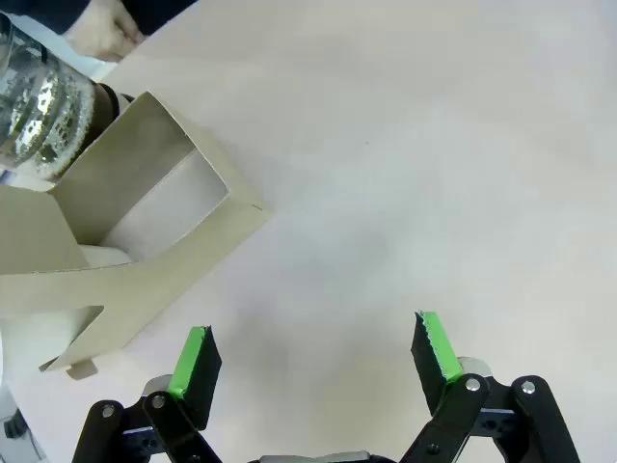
Could you estimate how far the carrier at <174, 271> is from the camera?
a) 12.6 centimeters b) 21.4 centimeters
-> b
Depth to the surface at <135, 423>, please.
a) 13.2 centimeters b) 8.4 centimeters
-> b
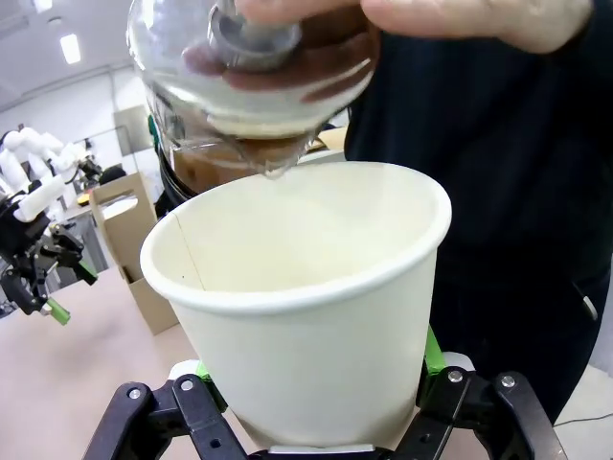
Could you estimate how far the surface at <40, 255> is from the camera?
a) 25.0 centimeters b) 37.5 centimeters
-> b
Depth to the surface at <64, 347>, please.
a) 87.6 centimeters b) 26.1 centimeters c) 47.8 centimeters
-> c
